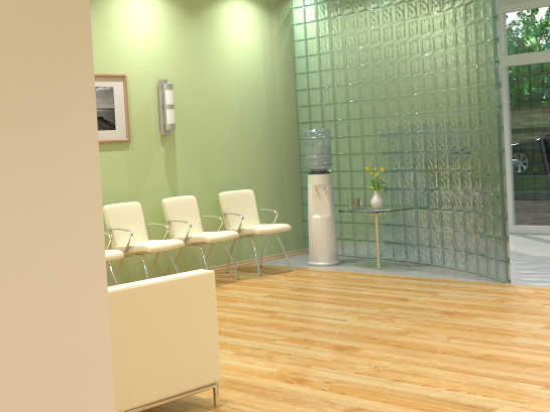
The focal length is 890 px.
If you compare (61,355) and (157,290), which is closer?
(61,355)

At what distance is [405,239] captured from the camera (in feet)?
32.6

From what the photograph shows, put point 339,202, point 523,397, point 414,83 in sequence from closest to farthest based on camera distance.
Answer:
point 523,397
point 414,83
point 339,202

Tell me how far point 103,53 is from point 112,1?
0.55 metres

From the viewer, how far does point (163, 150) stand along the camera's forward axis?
30.8 feet

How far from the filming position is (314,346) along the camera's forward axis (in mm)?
6191

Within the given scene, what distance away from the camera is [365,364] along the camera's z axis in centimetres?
566

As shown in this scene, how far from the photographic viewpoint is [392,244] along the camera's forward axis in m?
10.1

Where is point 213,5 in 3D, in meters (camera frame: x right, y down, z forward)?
(-0.69, -2.24, 9.90)

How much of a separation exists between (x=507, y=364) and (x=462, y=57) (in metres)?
4.07

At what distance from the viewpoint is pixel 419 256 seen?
9.76 metres

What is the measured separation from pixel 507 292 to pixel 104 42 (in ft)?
14.6

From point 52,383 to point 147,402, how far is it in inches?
39.3

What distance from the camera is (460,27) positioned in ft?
28.9

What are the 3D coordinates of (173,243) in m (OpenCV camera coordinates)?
(-0.98, 0.36, 8.53)

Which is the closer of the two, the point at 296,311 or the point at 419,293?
the point at 296,311

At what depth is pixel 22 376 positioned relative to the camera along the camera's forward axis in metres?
3.43

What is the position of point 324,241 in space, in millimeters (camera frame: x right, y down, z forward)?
(535, 385, 9947)

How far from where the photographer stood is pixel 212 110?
32.5 ft

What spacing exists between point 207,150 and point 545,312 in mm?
4230

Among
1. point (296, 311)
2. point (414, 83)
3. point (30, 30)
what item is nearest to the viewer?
point (30, 30)

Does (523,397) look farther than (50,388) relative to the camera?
Yes

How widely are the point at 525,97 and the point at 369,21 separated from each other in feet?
9.60
